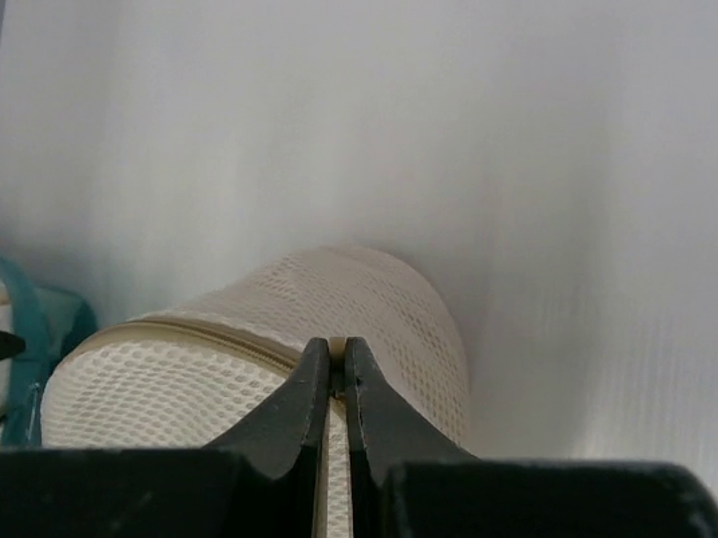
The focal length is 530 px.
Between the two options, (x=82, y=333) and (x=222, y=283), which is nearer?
(x=222, y=283)

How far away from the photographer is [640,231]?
254 mm

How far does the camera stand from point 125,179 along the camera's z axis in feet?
1.607

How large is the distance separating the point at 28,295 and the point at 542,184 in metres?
0.395

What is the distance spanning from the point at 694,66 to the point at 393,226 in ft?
0.568

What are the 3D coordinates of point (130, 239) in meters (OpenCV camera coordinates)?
(-0.208, -0.027, 0.475)

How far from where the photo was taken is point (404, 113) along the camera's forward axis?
1.094ft

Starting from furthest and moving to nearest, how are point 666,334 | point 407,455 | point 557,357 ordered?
point 557,357 → point 666,334 → point 407,455

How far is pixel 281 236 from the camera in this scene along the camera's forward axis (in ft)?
1.239

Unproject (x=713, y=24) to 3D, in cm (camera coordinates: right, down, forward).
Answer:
(16.7, -11.5, 24.8)

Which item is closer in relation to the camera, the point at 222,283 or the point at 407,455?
the point at 407,455

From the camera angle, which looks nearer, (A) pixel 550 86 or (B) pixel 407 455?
(B) pixel 407 455

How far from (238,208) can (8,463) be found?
382 mm

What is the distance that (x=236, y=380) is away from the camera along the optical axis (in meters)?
0.166

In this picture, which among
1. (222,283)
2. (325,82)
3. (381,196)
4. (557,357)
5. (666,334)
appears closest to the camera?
(666,334)

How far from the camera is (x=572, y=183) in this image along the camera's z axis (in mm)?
274

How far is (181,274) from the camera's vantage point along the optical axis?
17.00 inches

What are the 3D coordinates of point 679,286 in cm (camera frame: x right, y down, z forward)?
(14.9, 0.8, 24.3)

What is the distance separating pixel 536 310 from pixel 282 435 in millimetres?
223

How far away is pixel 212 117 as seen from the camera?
0.432 metres

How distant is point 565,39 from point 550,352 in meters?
0.168

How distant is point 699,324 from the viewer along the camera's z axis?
237 millimetres

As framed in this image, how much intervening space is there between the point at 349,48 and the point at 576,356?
24.8cm
